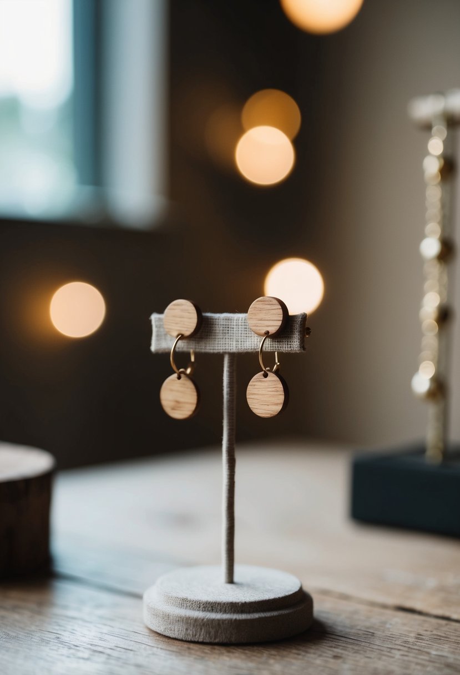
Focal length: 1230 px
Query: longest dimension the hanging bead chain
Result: Maybe 16.9cm.
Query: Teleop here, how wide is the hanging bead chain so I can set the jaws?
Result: Somewhere near 1.1cm.
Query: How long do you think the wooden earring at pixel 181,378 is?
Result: Around 4.1cm, longest side.
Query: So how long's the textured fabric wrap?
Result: Roughly 5.2cm.
